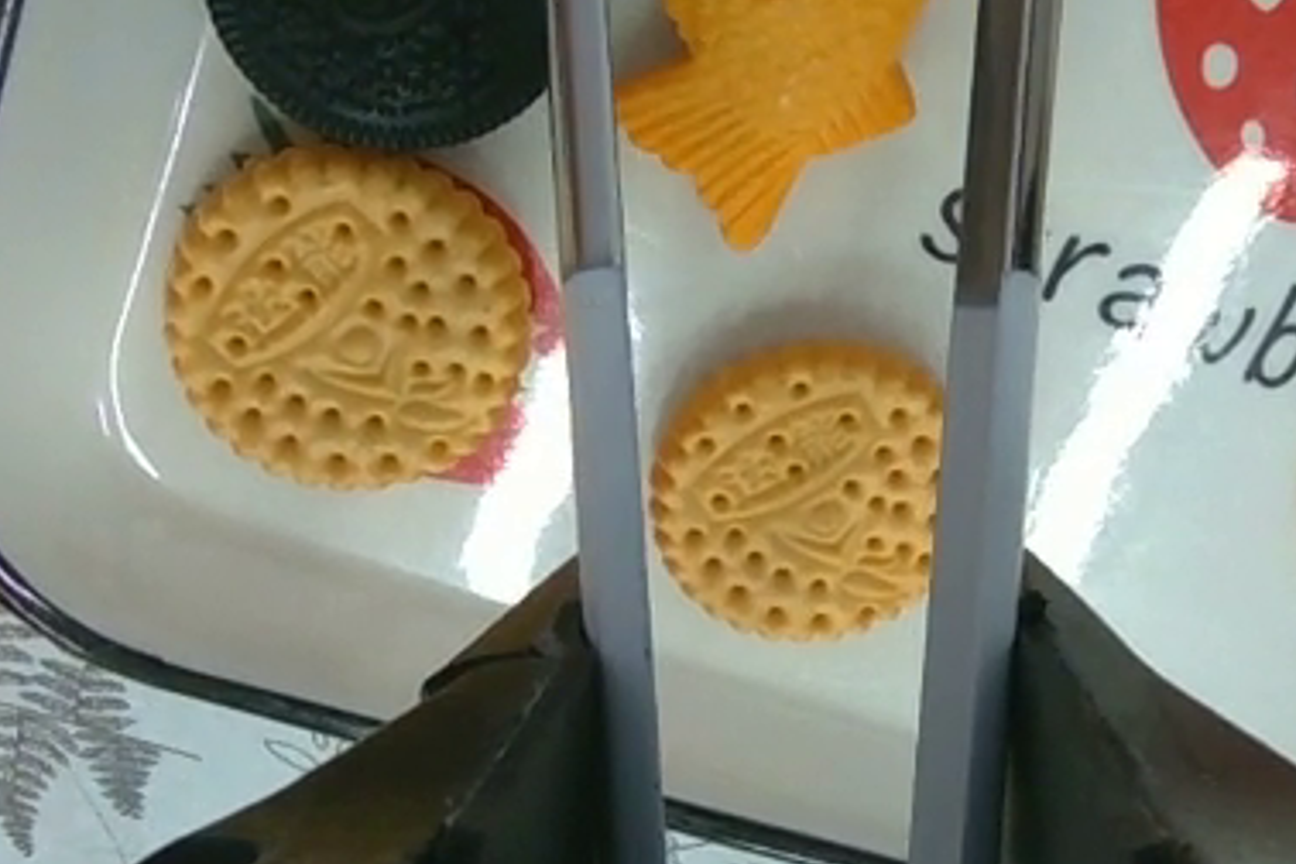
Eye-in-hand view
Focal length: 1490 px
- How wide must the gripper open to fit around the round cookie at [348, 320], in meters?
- 0.05 meters
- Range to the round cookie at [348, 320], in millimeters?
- Its depth is about 197 millimeters.
